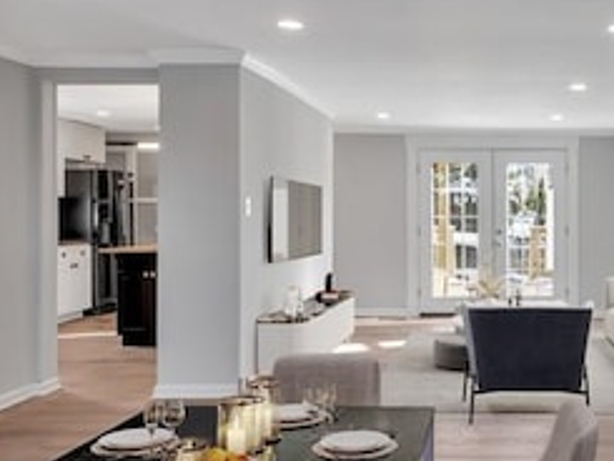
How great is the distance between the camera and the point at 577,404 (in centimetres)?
217

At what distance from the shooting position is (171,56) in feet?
20.1

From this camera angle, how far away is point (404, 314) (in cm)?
1070

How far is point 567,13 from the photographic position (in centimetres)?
437

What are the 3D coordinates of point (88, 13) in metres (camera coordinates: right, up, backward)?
(-1.17, 1.22, -5.08)

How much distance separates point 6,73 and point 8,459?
273 cm

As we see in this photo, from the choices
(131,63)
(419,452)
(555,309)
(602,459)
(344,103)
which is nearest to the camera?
(419,452)

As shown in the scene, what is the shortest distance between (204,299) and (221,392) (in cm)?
67

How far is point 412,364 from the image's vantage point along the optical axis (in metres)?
7.42

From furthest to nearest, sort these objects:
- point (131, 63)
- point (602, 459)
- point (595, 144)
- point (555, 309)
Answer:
point (595, 144) > point (131, 63) > point (555, 309) > point (602, 459)

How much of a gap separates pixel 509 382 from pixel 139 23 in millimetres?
3224

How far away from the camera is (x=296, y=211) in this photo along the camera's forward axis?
7.67 meters

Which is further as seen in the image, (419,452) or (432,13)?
(432,13)

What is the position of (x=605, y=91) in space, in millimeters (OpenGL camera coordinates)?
(2648, 1251, -7017)

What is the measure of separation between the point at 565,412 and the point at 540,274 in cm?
847

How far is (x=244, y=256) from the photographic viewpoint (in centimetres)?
618

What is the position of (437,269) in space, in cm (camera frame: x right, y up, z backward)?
(171, -50, -1066)

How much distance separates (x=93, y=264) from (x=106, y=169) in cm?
128

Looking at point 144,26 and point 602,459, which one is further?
point 144,26

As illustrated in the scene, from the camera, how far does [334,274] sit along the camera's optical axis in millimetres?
10876

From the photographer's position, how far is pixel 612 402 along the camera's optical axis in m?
5.59

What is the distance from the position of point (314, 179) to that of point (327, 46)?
3.20m

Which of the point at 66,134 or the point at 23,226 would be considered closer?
the point at 23,226
